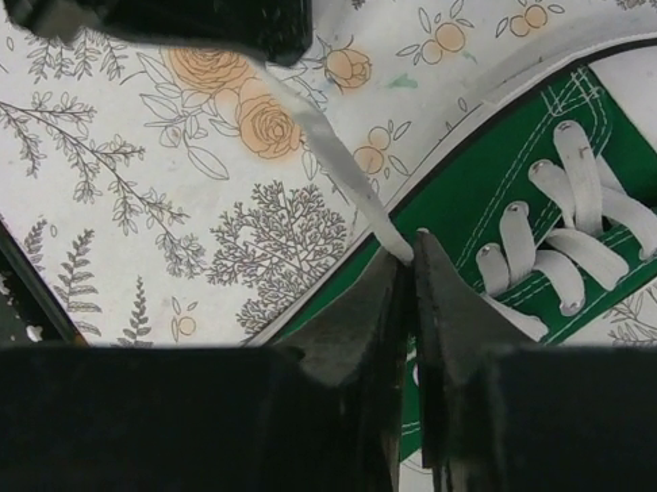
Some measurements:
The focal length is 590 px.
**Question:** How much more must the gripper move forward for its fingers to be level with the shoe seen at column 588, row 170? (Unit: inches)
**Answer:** 1.6

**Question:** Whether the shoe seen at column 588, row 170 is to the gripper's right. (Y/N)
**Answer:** Y.

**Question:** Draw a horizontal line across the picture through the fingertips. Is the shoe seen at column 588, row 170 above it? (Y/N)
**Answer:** Y.

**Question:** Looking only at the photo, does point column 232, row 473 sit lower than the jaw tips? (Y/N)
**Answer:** Y.

